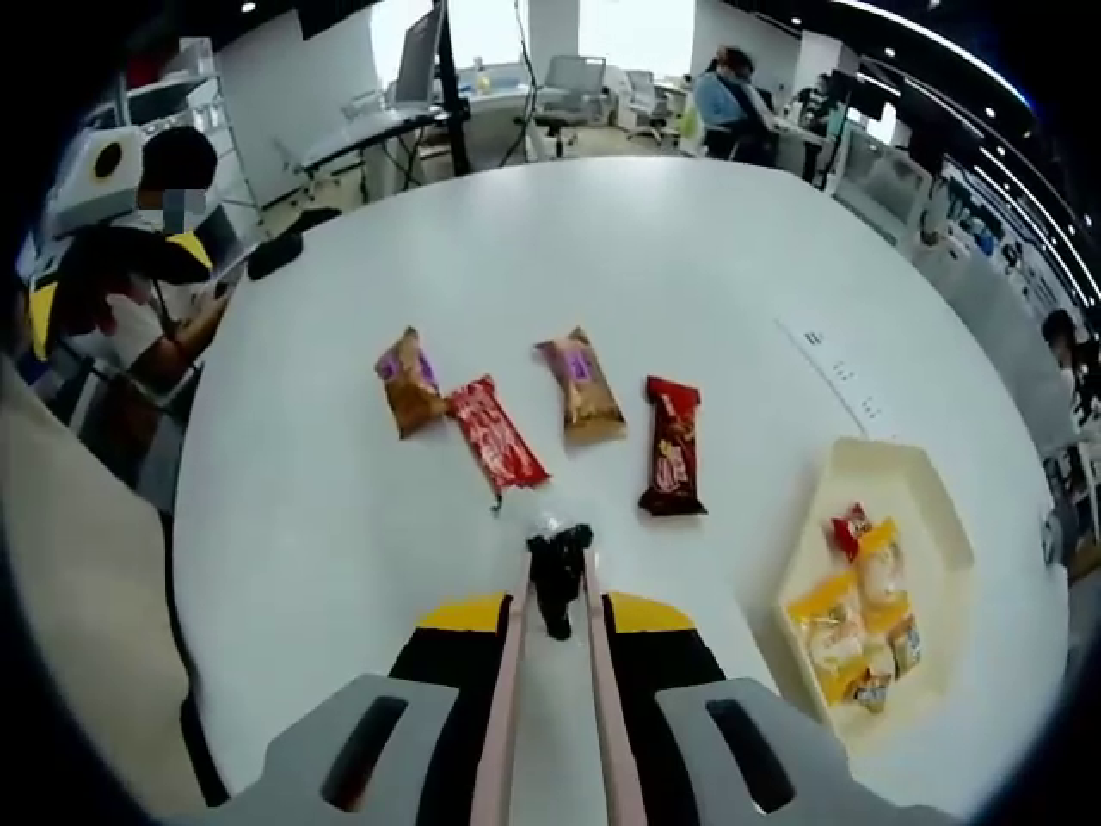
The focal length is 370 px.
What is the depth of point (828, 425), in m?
0.22
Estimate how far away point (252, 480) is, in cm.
19.6
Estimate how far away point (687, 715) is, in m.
0.05
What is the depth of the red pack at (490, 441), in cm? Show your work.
Physical size ≈ 2.7 cm
Edges: (473, 451), (514, 427)
Apparent size = sqrt((514 - 473)^2 + (451 - 427)^2) = 48 px
Distance from the camera = focal length * physical size / apparent size = 370 * 2.7 / 48 = 20.8 cm
